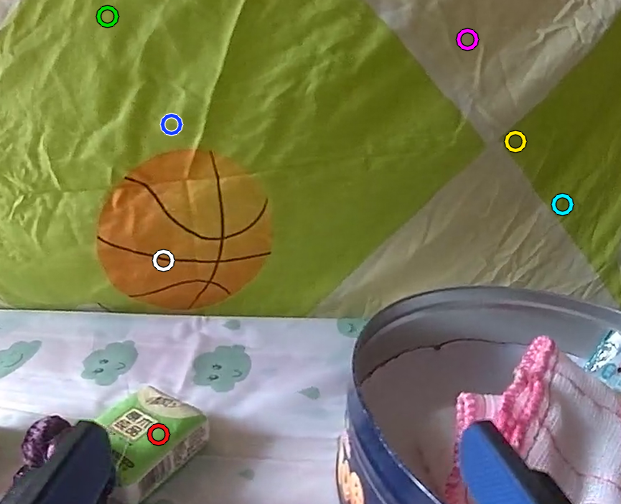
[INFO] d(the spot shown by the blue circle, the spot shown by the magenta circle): 236 mm
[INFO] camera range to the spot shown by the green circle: 272 mm
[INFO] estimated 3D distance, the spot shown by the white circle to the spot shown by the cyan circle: 372 mm
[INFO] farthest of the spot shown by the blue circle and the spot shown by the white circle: the spot shown by the white circle
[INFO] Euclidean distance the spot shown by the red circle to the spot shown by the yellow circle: 349 mm
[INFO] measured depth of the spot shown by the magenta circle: 301 mm
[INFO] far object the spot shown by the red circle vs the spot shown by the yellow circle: the spot shown by the yellow circle
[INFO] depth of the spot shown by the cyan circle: 376 mm
